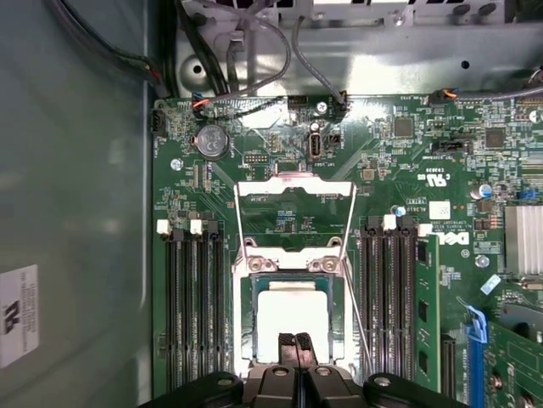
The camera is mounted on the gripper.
Between the grey case wall at (77,213) and the spot at (484,146), the nearer to the camera turns out to be the grey case wall at (77,213).
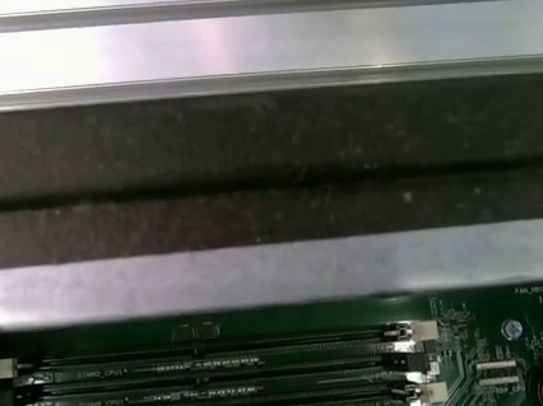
Between the spot at (224,378) and the dark case wall at (237,175), the nearer to the camera turns out to be the dark case wall at (237,175).
